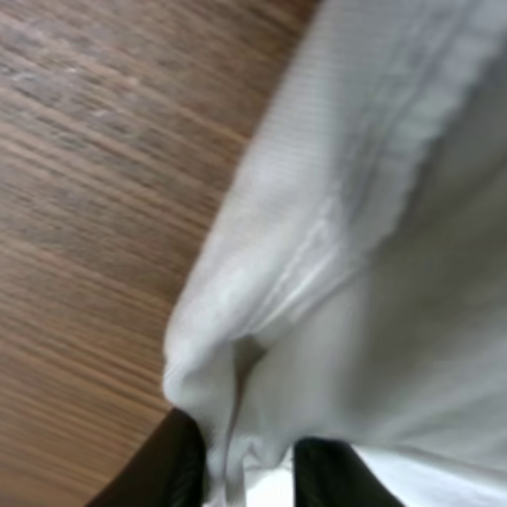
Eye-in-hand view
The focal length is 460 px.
What is the fingertip distance to the white cloth at (438, 314)? No need to be exact. Answer in a sentence.
Answer: The gap is 5cm.
